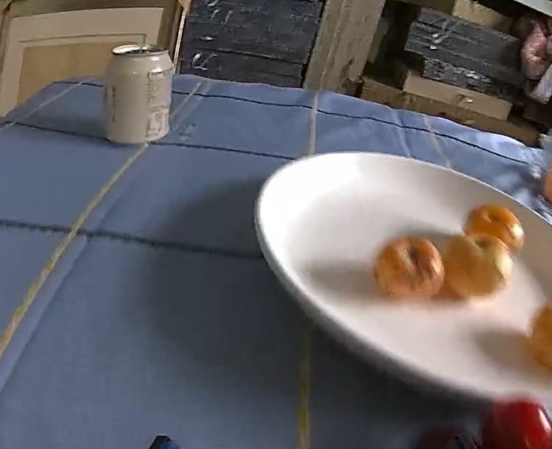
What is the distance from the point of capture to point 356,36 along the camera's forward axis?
1.29 metres

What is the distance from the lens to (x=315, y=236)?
0.30m

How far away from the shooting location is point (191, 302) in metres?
0.25

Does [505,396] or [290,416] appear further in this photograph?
[290,416]

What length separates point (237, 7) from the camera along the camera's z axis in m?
1.25

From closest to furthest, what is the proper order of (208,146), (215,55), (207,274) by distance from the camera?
(207,274), (208,146), (215,55)

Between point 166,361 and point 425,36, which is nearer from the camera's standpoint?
point 166,361

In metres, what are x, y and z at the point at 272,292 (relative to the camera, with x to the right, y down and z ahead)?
(-0.002, 0.039, 0.262)

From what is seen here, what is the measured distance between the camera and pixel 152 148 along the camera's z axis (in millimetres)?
412

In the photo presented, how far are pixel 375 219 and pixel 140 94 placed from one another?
0.763 feet

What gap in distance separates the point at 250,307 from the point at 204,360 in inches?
1.85

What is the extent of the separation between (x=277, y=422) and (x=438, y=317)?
4.74 inches

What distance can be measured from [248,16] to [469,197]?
3.654 feet

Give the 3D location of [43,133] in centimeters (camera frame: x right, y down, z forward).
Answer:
(-23.5, -10.3, 41.5)

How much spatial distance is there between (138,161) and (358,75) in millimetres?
1111

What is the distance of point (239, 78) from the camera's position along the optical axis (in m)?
1.37

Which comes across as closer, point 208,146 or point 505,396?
point 505,396

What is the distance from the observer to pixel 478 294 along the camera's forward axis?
0.842 feet

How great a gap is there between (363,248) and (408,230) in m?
0.05

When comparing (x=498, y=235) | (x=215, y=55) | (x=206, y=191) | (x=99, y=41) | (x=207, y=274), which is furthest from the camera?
(x=215, y=55)

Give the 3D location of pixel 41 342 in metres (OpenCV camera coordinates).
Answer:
(-0.122, 0.054, 0.206)

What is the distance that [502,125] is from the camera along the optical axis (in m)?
1.32

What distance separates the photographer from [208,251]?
289mm
